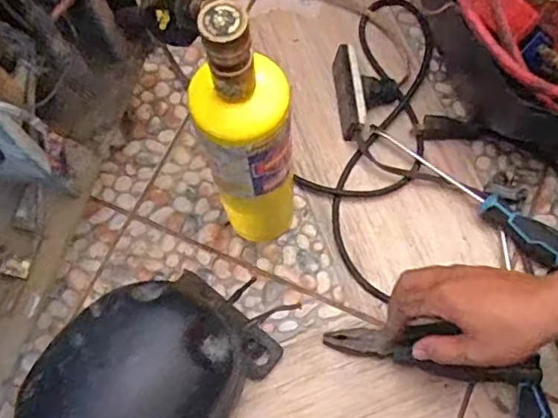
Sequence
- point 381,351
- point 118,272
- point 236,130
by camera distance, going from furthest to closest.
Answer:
point 118,272
point 381,351
point 236,130

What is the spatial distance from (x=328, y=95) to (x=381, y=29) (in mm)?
113

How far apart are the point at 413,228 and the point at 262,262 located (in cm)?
16.9

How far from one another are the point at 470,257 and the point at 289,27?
1.180 ft

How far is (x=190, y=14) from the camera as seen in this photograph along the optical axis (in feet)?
1.399

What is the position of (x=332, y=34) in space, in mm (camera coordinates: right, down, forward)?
(66, -213, 706)

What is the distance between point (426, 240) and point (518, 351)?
20.1 cm

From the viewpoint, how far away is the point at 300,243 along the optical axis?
24.73 inches

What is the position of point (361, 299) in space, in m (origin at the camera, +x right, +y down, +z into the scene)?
(0.087, 0.095, 0.600)

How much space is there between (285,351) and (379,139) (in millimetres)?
259

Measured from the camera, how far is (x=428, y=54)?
701 millimetres

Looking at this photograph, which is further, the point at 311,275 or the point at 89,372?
the point at 311,275

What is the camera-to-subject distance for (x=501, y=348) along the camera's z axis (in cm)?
44.1

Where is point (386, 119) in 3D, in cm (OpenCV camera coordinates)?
(12.4, -10.4, 66.5)

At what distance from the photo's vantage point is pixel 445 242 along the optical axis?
61.9 cm

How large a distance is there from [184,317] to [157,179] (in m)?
0.254

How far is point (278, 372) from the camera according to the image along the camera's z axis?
0.581 metres

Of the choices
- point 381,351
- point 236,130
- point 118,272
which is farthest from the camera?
point 118,272

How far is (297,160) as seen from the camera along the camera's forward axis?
665 millimetres

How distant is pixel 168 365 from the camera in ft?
1.397

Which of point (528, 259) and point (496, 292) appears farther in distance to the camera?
point (528, 259)

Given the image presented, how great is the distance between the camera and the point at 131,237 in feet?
2.100

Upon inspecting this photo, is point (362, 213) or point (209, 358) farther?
point (362, 213)
